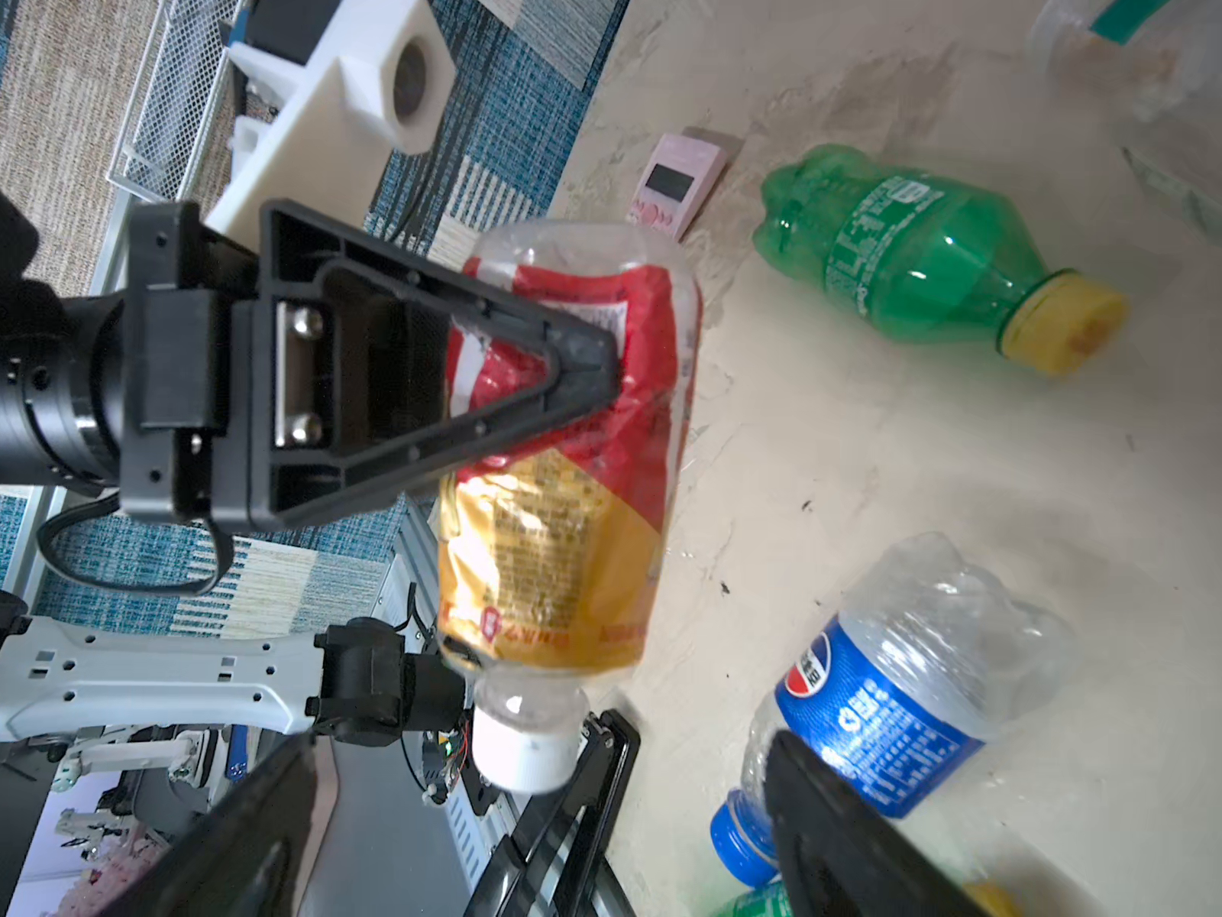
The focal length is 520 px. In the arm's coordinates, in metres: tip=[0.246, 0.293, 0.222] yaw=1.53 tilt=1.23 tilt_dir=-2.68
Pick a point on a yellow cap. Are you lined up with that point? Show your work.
Yellow cap: at (1074, 313)
Spot straight below the gripper: (896, 748)
Offset right in the image ≈ 0.092 m
Offset up in the image ≈ 0.120 m
Image right, in the arm's axes = (cos(yaw), sin(yaw)) = (cos(1.53), sin(1.53)) = (0.041, 0.999)
Image up, in the arm's axes = (-sin(yaw), cos(yaw)) = (-0.999, 0.041)
Move = offset right · image right + offset up · image up = 0.092 · (0.041, 0.999) + 0.120 · (-0.999, 0.041) = (-0.116, 0.097) m
Target = tip + move = (0.246, 0.293) + (-0.116, 0.097) = (0.130, 0.390) m
Distance to move = √((-0.116)² + 0.097²) = 0.151 m
Lined up (within 0.02 m)? 0.151 ≥ 0.02, so no
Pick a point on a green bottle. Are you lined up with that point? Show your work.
Green bottle: at (916, 246)
Spot straight below the gripper: (896, 748)
Offset right in the image ≈ 0.064 m
Offset up in the image ≈ 0.166 m
Image right, in the arm's axes = (cos(yaw), sin(yaw)) = (cos(1.53), sin(1.53)) = (0.041, 0.999)
Image up, in the arm's axes = (-sin(yaw), cos(yaw)) = (-0.999, 0.041)
Move = offset right · image right + offset up · image up = 0.064 · (0.041, 0.999) + 0.166 · (-0.999, 0.041) = (-0.163, 0.071) m
Target = tip + move = (0.246, 0.293) + (-0.163, 0.071) = (0.083, 0.364) m
Distance to move = √((-0.163)² + 0.071²) = 0.178 m
Lined up (within 0.02 m)? 0.178 ≥ 0.02, so no
